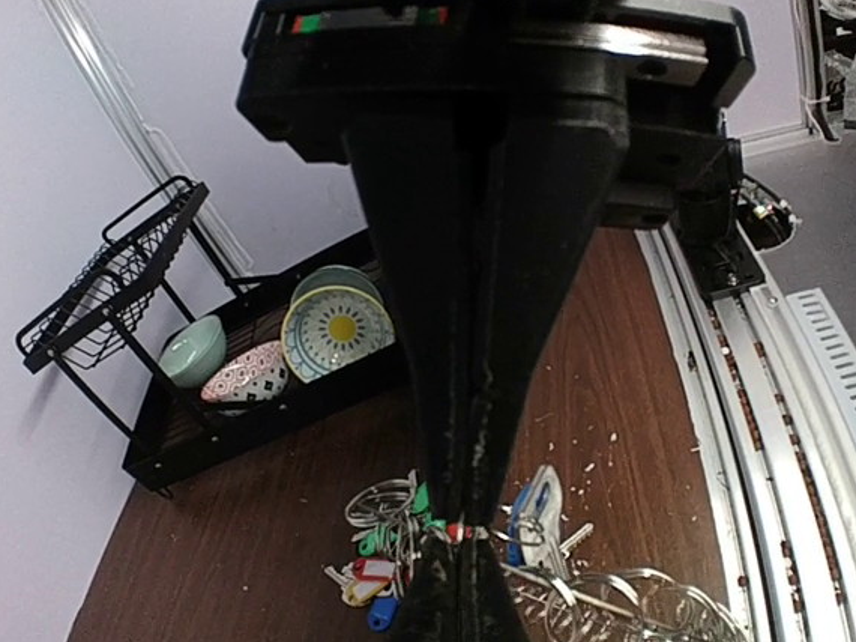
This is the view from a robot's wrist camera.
Q1. For the next grasp on the blue-tagged key @ (533, 508), shift left or shift right? Use a full sentence.
A1. Relative to my fingers, the blue-tagged key @ (533, 508) is on my right.

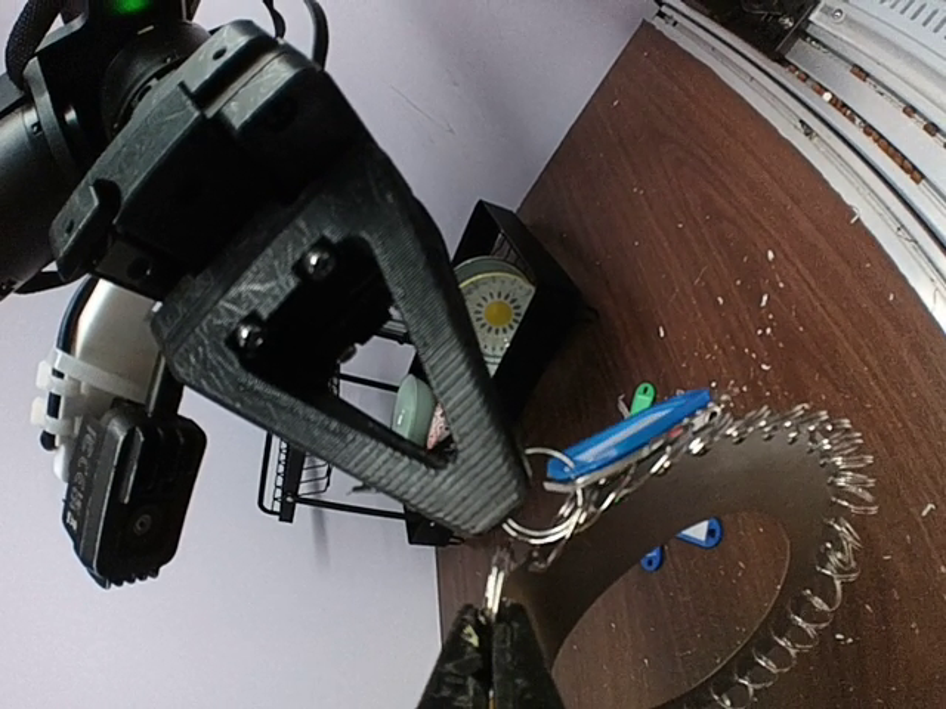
Q2. For the next grasp on the blue key @ (628, 436), shift left or shift right? Use a full sentence.
A2. Relative to my fingers, the blue key @ (628, 436) is on my right.

